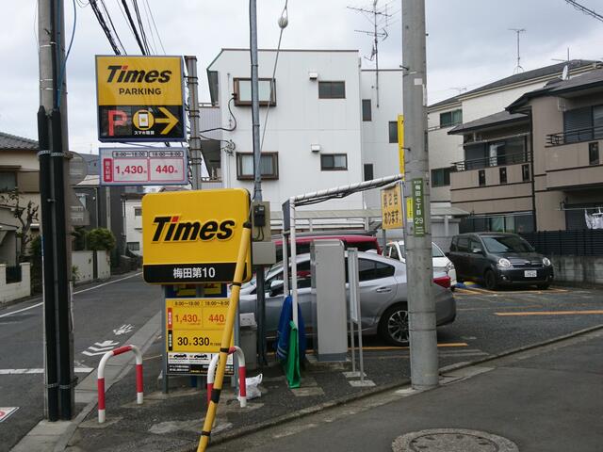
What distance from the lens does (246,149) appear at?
27.9m

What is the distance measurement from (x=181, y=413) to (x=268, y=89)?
23.4 m

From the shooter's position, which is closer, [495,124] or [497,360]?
[497,360]

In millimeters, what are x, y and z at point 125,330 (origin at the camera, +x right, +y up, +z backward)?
(-3902, -2312, -13250)

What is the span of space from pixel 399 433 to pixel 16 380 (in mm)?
5666

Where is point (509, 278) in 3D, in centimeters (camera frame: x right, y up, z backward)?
(598, -150, -1717)

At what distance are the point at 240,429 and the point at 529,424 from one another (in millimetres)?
2556

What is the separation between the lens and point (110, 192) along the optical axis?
152 ft

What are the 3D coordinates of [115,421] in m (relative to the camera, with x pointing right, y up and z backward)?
(-1.86, -1.95, -5.96)

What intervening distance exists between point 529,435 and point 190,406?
3.40 m

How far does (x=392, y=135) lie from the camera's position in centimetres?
3194

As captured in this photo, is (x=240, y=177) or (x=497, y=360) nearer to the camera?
(x=497, y=360)

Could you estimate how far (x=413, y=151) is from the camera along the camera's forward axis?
680 cm

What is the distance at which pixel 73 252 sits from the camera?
30625 millimetres

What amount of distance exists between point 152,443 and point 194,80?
7805mm

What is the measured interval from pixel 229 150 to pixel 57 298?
21.7 metres

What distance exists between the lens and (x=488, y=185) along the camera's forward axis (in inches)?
1026

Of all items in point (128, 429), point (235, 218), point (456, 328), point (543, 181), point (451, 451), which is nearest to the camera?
point (451, 451)

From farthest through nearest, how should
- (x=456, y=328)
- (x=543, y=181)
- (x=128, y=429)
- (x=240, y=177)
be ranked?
(x=240, y=177)
(x=543, y=181)
(x=456, y=328)
(x=128, y=429)

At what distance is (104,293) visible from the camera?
23.1m

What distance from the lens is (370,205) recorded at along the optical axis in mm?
30609

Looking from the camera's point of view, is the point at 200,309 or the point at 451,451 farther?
the point at 200,309

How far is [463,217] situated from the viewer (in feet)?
90.2
